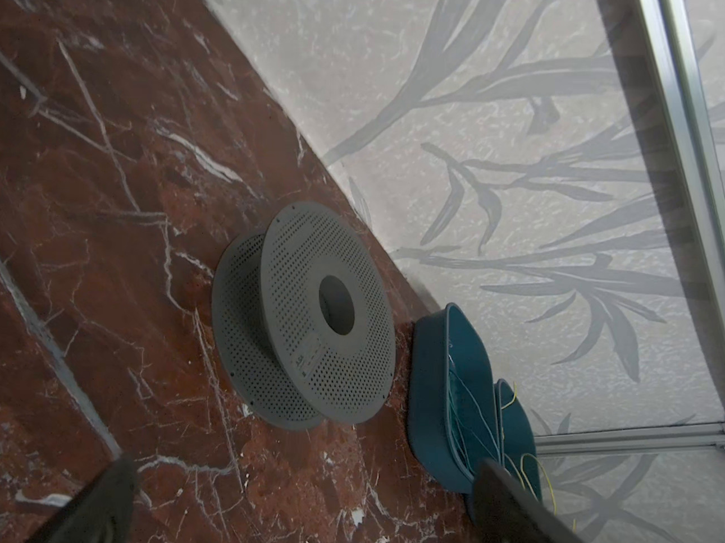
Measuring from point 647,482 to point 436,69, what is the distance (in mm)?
857

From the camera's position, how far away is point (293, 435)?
0.353 meters

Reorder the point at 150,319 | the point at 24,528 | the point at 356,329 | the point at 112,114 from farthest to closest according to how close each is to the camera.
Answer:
the point at 356,329 > the point at 112,114 > the point at 150,319 > the point at 24,528

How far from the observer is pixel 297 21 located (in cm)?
48.2

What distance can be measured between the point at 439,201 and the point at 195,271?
42.3 cm

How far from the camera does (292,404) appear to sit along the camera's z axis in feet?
1.189

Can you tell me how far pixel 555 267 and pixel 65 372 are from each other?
2.240 feet

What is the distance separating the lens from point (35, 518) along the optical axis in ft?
0.583

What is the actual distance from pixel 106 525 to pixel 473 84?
1.813ft

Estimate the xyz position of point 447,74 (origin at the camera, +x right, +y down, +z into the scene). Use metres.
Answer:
(0.104, -0.237, 0.507)

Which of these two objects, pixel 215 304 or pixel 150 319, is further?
pixel 215 304

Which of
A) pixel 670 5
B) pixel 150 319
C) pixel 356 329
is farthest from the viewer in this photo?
pixel 670 5

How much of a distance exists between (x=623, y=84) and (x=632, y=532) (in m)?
0.767

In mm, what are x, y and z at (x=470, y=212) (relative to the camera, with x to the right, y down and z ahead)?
(163, -87, 633)

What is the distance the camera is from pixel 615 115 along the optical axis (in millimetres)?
520

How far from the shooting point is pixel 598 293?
701 mm

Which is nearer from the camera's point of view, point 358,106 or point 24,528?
point 24,528

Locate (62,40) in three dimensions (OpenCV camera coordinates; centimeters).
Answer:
(-24.0, -17.4, 26.6)

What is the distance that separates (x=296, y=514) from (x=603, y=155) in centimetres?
55.1

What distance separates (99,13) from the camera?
303 mm

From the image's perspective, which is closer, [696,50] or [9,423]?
[9,423]

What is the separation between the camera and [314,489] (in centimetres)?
35.5

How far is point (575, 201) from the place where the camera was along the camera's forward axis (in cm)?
60.0
